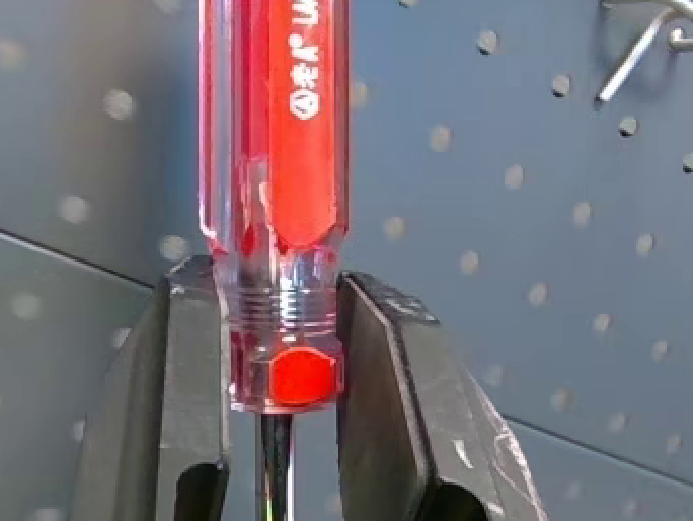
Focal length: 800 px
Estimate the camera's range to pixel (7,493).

Approximately 0.176 meters.

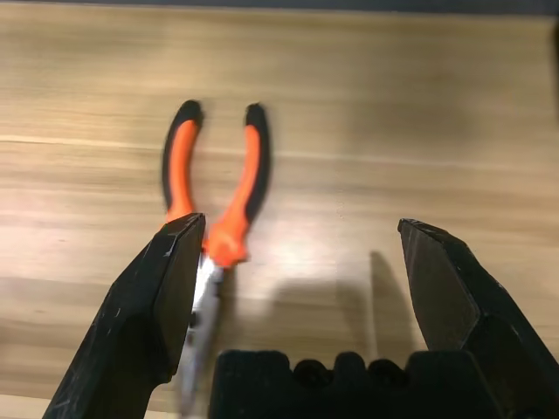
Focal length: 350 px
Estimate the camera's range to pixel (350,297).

Approximately 0.178 meters.

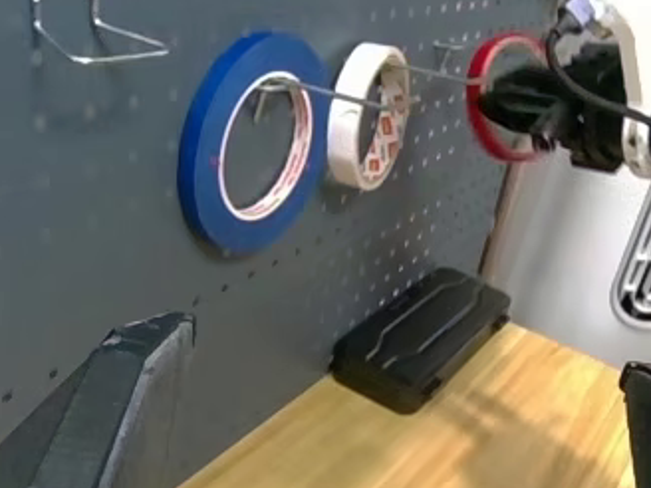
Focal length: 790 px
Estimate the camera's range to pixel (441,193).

Approximately 0.703 meters.

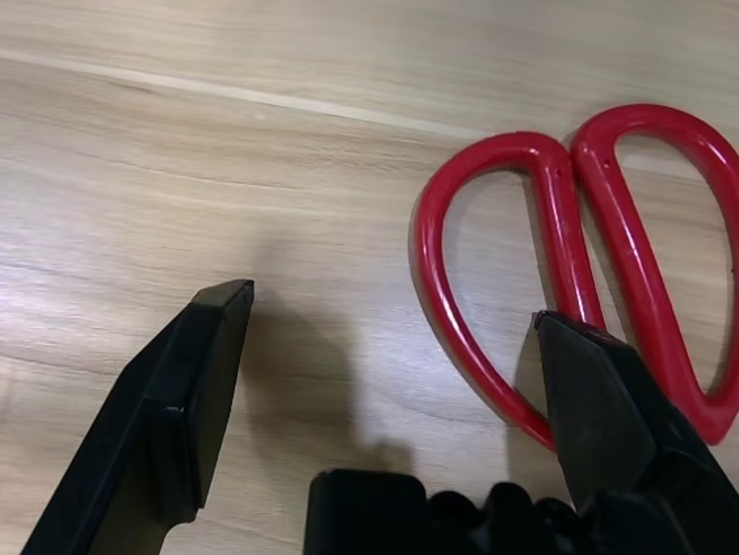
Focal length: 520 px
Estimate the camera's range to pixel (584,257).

Approximately 0.121 meters.

